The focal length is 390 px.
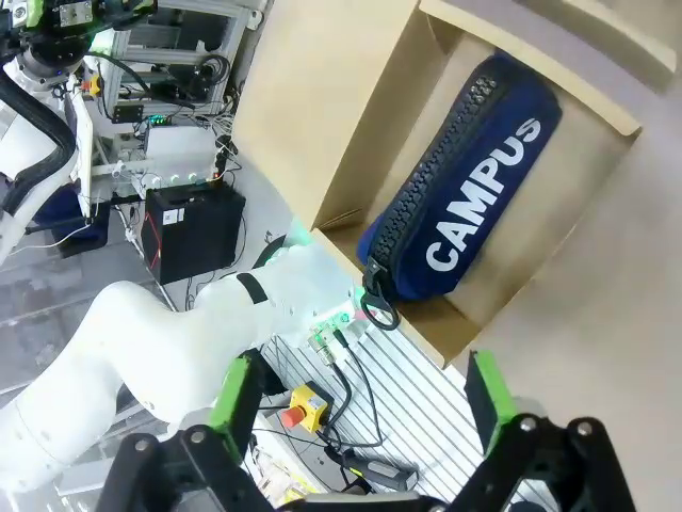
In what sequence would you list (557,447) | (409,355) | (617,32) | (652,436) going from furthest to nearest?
(409,355) > (652,436) > (617,32) > (557,447)

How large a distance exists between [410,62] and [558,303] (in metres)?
0.243

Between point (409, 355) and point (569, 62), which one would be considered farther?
point (409, 355)

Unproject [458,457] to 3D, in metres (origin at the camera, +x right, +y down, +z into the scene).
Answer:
(0.194, 0.322, 0.560)

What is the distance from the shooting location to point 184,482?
90 mm

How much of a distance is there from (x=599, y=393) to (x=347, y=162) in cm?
31.7

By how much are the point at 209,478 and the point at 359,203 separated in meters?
0.327

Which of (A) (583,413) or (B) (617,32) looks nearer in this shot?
(B) (617,32)

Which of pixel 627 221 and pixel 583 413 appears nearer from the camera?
pixel 627 221

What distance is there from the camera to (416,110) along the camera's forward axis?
33.0 cm

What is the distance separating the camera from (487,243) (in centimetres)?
33.8

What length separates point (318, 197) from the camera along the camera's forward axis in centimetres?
33.3

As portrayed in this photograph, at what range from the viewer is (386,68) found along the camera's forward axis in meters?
0.269

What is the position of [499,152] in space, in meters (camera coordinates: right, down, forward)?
(0.115, -0.080, 0.257)

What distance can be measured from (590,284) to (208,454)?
0.319m

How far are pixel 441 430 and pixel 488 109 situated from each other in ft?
1.665

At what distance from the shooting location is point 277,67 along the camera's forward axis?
35.9 cm

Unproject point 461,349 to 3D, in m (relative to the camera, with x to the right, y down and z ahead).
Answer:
(0.113, 0.082, 0.342)

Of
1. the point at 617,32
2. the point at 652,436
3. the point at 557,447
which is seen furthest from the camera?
the point at 652,436

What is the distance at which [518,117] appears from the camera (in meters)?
0.244

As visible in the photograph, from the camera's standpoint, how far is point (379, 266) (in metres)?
0.282

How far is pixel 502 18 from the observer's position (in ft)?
0.897

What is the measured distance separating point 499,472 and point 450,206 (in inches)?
8.50
